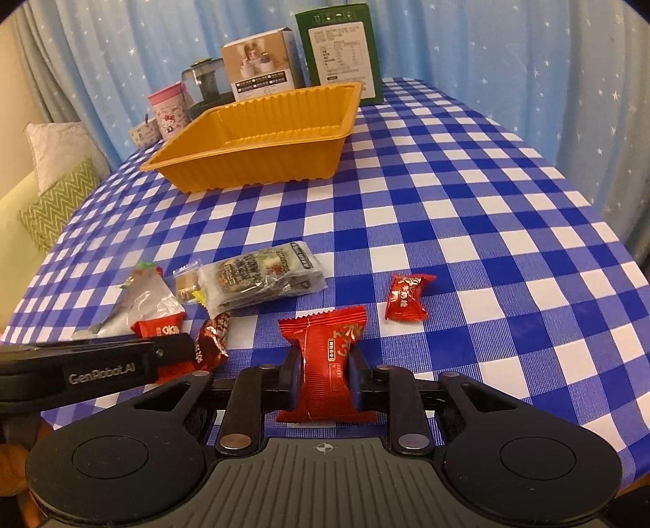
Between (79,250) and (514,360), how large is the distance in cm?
53.9

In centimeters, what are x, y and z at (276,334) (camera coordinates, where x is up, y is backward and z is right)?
(-3.6, -20.1, -3.2)

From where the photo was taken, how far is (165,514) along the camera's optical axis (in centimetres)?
3.3

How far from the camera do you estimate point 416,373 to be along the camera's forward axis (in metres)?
0.16

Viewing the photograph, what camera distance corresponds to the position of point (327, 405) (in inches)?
4.87

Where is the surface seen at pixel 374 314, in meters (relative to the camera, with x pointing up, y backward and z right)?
(-0.022, -0.196, 0.033)

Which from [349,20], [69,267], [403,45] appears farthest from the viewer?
[403,45]

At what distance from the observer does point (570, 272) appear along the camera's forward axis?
17.9 cm

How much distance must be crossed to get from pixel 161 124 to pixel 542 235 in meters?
0.80

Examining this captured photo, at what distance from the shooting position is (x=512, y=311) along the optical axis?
173 millimetres

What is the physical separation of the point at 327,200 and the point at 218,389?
9.58 inches

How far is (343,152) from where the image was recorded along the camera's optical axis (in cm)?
36.8

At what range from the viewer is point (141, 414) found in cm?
5.9

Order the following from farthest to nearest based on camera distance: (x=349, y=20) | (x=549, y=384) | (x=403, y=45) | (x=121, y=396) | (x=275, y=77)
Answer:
(x=403, y=45), (x=275, y=77), (x=349, y=20), (x=121, y=396), (x=549, y=384)

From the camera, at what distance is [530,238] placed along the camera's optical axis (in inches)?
8.31

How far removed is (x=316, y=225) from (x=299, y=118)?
25.7 centimetres

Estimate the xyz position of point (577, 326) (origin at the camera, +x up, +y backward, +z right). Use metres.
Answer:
(-0.031, -0.151, 0.171)

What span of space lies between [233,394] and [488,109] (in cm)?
93.9

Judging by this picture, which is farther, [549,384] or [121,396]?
[121,396]

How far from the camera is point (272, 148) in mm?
284

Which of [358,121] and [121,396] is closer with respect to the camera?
[121,396]

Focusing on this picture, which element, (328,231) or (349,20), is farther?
(349,20)

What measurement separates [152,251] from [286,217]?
0.16m
